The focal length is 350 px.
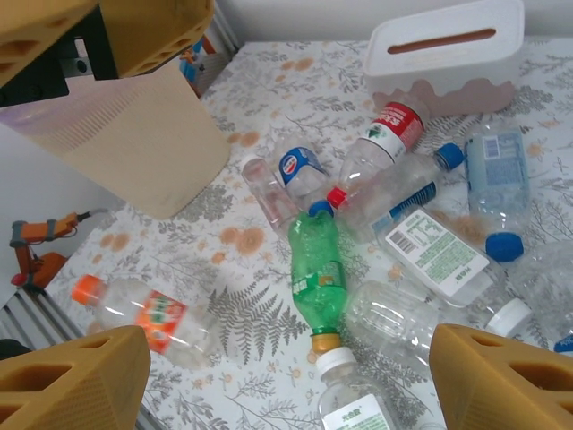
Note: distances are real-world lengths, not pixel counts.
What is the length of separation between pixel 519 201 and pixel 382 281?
6.42 inches

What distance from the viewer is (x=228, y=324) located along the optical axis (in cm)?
46.1

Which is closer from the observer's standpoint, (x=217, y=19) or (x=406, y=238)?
(x=406, y=238)

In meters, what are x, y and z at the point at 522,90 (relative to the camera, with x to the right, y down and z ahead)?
(0.315, -0.165, 0.468)

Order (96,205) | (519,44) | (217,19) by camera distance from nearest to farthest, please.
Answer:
1. (519,44)
2. (96,205)
3. (217,19)

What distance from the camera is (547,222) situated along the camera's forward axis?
1.212ft

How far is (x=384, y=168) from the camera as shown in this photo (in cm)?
44.4

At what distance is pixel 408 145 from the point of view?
0.458m

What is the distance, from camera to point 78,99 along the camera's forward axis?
1.395ft

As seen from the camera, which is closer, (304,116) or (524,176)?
(524,176)

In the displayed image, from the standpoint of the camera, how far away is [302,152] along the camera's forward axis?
49.5 cm

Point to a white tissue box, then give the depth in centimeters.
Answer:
(448, 45), 44.9 centimeters

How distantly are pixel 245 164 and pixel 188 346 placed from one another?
274 mm

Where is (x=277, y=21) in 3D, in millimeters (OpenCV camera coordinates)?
(-22, -454, 828)

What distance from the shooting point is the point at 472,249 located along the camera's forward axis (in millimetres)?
347

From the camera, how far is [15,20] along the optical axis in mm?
90

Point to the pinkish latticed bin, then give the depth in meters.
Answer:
(116,134), 0.478 meters

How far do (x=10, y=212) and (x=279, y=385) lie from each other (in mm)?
611

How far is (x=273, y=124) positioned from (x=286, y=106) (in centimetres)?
4.8
